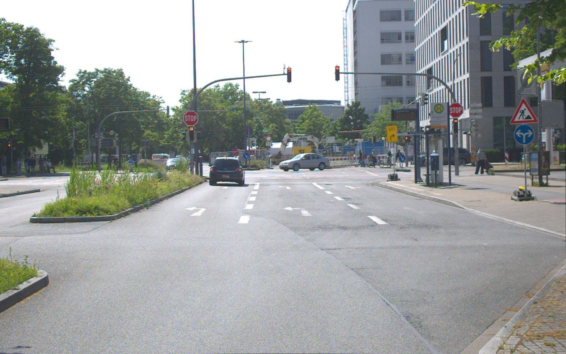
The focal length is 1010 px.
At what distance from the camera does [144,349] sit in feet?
25.8

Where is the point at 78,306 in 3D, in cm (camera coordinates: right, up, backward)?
(-203, -131, -1008)

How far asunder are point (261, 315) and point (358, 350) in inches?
77.2

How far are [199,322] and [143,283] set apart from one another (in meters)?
2.97

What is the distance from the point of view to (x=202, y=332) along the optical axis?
28.5ft

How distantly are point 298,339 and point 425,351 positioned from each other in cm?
108

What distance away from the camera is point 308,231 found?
65.9 feet

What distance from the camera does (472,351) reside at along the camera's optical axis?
7768mm

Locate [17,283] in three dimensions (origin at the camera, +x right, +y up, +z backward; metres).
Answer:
(-2.79, -1.15, -10.66)

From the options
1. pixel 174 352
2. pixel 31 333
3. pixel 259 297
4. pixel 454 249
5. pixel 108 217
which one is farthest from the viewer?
pixel 108 217

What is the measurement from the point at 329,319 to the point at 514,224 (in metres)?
14.1

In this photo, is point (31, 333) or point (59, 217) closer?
point (31, 333)

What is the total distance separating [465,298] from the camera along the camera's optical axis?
1088 cm

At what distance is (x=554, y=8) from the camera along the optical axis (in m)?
9.36

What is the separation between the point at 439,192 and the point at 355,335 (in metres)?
29.6

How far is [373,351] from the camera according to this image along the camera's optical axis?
781 centimetres

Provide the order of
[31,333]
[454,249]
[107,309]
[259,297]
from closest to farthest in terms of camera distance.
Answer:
[31,333] < [107,309] < [259,297] < [454,249]

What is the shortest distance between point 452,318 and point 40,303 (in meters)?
4.11

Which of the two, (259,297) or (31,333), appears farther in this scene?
(259,297)

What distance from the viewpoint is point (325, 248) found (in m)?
16.8

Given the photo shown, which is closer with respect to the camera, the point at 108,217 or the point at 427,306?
the point at 427,306

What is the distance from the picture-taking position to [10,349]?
25.8ft

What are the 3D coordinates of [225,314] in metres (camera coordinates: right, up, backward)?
(-0.53, -1.34, -9.65)
